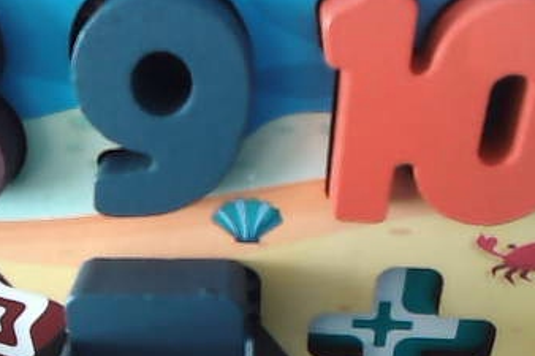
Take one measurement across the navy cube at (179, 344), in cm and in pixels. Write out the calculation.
Physical span ≈ 3.0 cm
Edge pixels: (71, 342), (246, 346)
Span in pixels = √((246 - 71)² + (346 - 342)²) = 175 px
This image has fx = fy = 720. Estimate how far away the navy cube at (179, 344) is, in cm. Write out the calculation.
Depth = focal length · physical span / span in pixels = 720 · 3.0 / 175 = 12.3 cm
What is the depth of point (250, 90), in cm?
11.1
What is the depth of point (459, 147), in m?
0.11
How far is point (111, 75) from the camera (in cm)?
11.0
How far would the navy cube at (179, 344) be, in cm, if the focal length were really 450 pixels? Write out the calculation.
Depth = focal length · physical span / span in pixels = 450 · 3.0 / 175 = 7.7 cm
